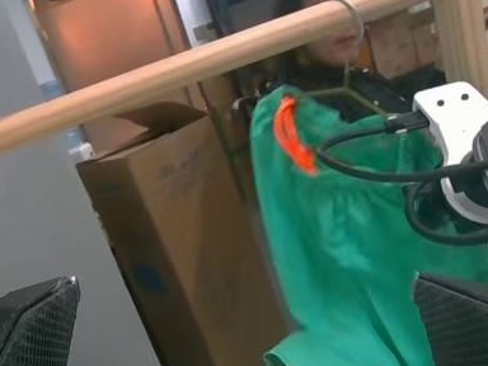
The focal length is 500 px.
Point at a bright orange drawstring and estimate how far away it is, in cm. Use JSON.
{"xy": [289, 104], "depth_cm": 46.9}
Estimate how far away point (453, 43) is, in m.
0.41
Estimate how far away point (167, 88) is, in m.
0.42
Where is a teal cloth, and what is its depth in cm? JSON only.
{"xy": [348, 253], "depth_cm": 47.3}
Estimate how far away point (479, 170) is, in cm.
29.2
